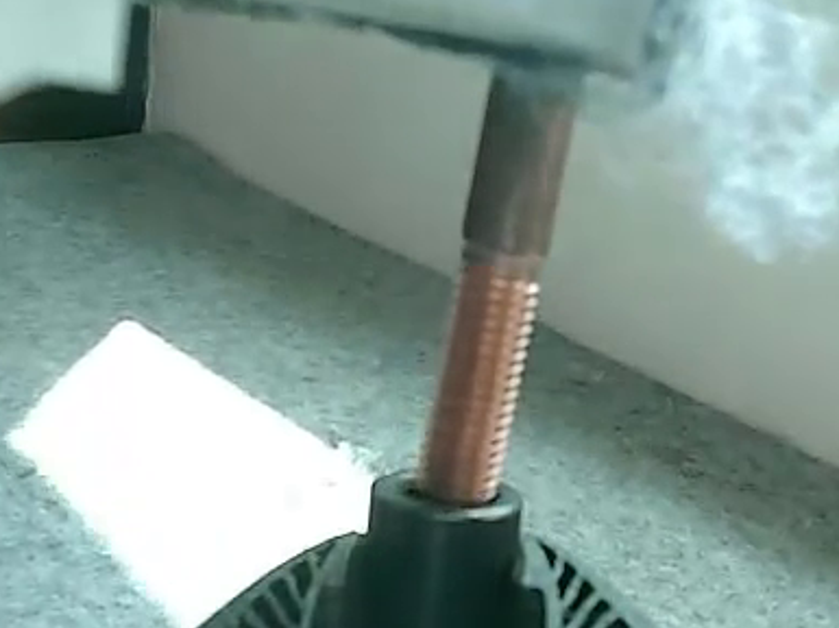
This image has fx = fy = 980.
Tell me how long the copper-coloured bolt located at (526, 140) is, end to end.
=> ~0.045 meters
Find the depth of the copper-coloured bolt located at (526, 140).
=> ~0.104 meters
